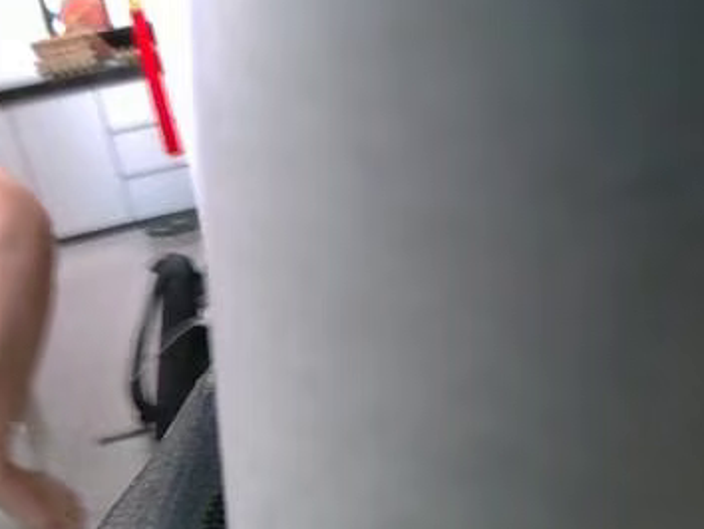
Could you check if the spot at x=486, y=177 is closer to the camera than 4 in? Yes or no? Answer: yes
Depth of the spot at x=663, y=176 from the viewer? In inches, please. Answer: Somewhere near 1.8 in.
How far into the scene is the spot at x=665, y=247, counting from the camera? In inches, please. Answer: The camera is 1.8 in from the spot at x=665, y=247.
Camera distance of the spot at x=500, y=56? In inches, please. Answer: 1.8 in, roughly.
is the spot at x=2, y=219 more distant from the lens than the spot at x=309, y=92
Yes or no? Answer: yes
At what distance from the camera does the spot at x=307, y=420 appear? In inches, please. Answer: Roughly 2.3 in from the viewpoint.
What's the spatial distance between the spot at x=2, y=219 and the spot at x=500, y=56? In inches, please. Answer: Estimated: 40.8 in.
